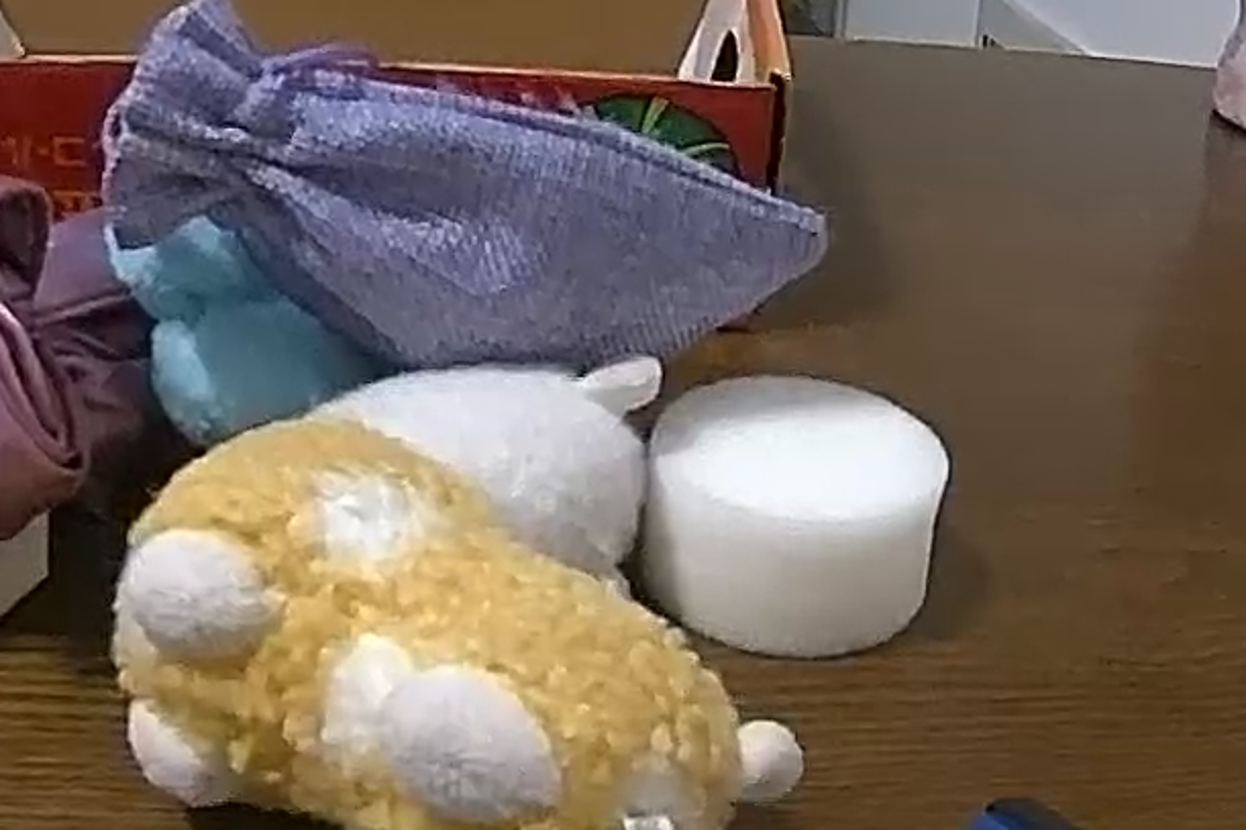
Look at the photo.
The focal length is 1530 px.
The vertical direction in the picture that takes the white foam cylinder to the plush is down.
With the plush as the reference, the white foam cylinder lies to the right in the picture.
